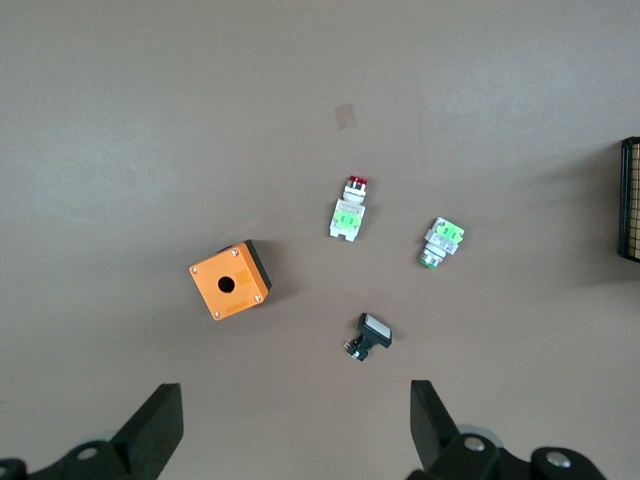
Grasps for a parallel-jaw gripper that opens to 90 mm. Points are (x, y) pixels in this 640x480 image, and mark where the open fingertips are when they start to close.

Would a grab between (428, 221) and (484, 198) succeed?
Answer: No

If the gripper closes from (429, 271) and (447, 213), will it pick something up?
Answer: Yes

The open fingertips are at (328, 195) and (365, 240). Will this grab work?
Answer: Yes

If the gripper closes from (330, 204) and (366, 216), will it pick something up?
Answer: Yes

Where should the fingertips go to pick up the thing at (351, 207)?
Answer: [[329, 201], [370, 213]]

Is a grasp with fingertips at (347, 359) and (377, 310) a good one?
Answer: Yes

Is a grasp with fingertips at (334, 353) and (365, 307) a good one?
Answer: No

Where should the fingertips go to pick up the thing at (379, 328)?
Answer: [[352, 329], [378, 346]]

